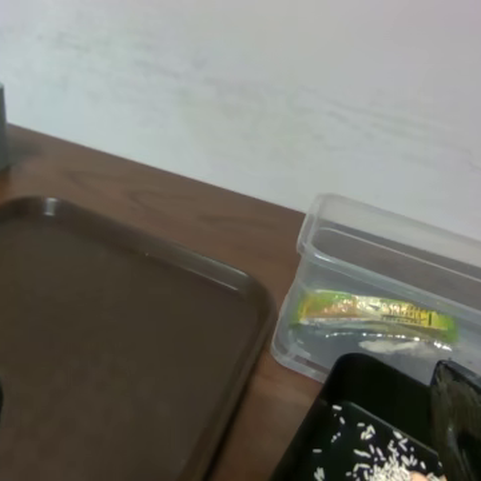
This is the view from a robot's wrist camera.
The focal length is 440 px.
Which direction and how far sideways to align the fingertips with the brown serving tray at (119, 325)? A rough figure will do.
73 mm left
Distance the end effector must still advance to draw level with the brown serving tray at (119, 325)? A rough figure will do.
about 217 mm
